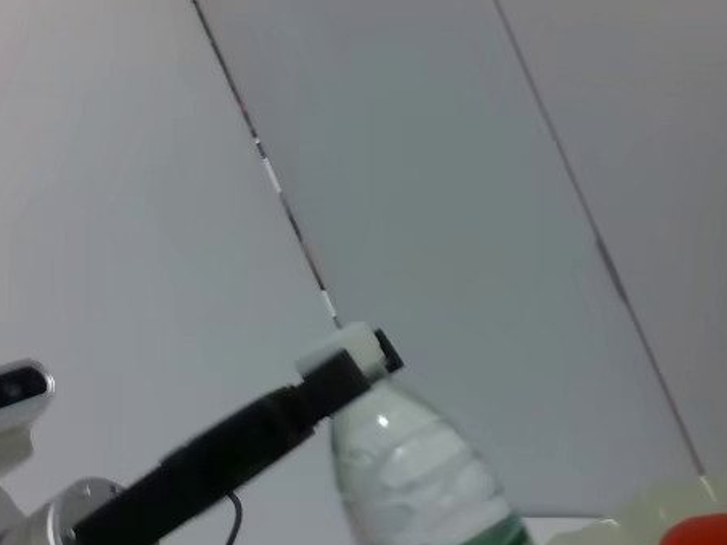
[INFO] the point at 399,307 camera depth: 91 cm
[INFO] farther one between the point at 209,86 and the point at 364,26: The point at 209,86
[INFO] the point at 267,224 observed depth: 100 cm
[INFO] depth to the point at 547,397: 77 cm
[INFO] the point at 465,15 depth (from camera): 70 cm
